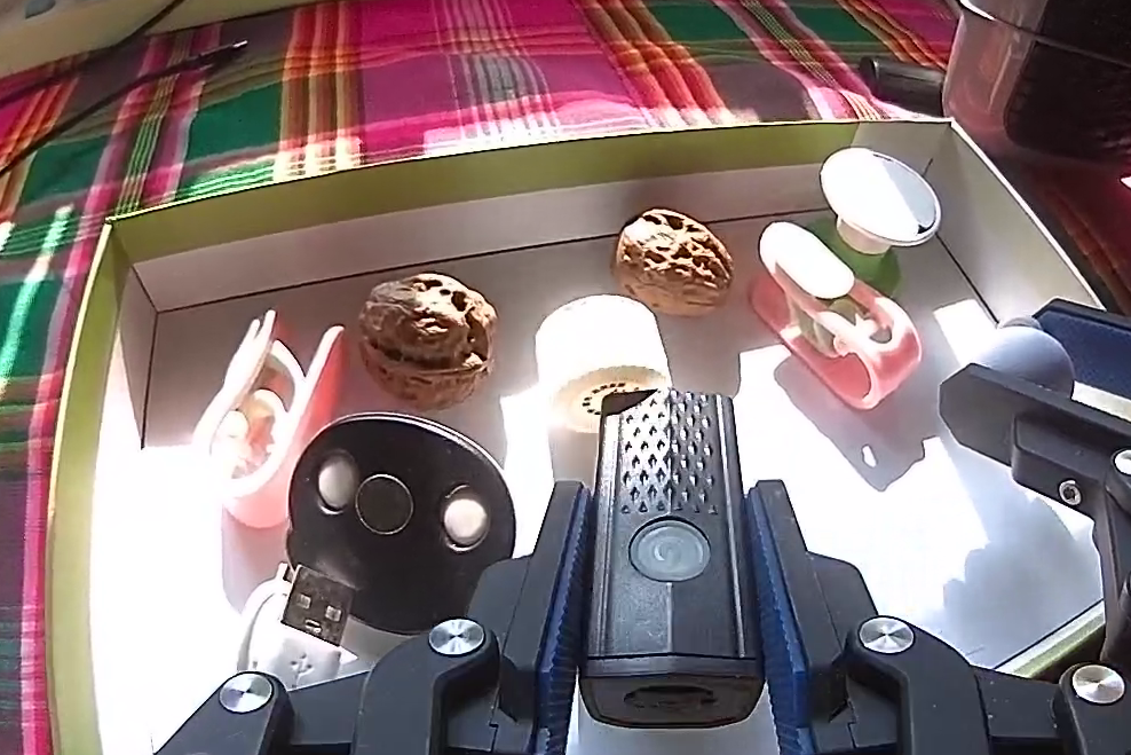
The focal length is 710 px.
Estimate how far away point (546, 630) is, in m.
0.082
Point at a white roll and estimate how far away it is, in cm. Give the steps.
Location: (602, 358)
Opposite edges: (536, 375), (664, 350)
Span in the image = √((664 − 536)² + (375 − 350)²) = 130 px
True span ≈ 2.7 cm
Distance from the camera = focal length × true span / span in the image = 710 × 2.7 / 130 = 14.7 cm
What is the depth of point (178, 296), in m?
0.152
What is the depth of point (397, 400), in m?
0.144
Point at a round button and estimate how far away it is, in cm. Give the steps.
Location: (667, 550)
Opposite edges: (629, 549), (710, 549)
Span in the image = 710 − 629 = 81 px
True span ≈ 1.3 cm
Distance from the camera = focal length × true span / span in the image = 710 × 1.3 / 81 = 11.4 cm
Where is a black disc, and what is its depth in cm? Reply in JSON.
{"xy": [398, 516], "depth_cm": 11.2}
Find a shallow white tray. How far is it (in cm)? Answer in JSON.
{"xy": [131, 275], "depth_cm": 13.9}
